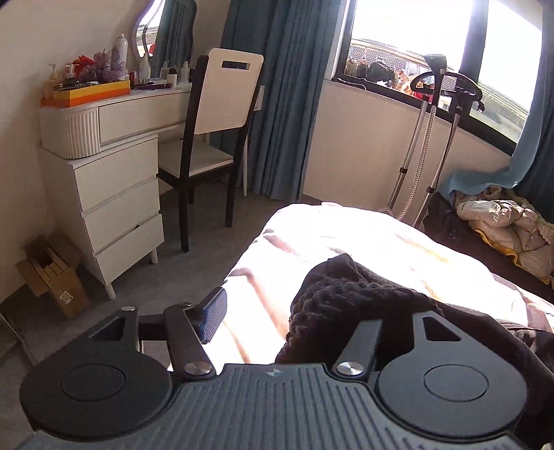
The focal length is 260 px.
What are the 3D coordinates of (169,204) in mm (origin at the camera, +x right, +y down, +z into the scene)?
(-644, -166, 1516)

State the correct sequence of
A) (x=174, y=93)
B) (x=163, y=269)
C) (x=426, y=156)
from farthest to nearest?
(x=426, y=156)
(x=163, y=269)
(x=174, y=93)

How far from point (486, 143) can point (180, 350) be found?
172.1 cm

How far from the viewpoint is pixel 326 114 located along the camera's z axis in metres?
1.434

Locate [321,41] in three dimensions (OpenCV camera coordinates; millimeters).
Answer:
(268, -1064, 1151)

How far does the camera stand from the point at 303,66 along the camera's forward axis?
1.257m

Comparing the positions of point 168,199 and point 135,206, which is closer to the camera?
point 135,206

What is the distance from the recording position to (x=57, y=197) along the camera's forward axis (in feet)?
2.307

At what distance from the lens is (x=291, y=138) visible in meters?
1.521

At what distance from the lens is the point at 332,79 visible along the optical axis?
1.358 meters

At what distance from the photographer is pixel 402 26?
3.648ft

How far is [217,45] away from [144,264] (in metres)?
1.430

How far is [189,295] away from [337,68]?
5.090 feet

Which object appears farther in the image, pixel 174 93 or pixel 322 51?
pixel 322 51

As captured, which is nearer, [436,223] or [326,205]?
[326,205]

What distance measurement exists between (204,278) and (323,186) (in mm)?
973

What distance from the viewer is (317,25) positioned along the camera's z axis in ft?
3.670

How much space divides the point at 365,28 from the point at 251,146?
1.146 metres

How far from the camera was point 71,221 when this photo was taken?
2.350ft

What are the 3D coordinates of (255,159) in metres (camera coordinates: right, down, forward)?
(-0.121, -0.478, 1.677)

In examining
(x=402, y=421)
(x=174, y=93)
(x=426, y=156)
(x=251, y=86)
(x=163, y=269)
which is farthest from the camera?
(x=426, y=156)

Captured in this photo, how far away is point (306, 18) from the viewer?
1.115 metres

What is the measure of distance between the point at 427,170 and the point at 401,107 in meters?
0.390
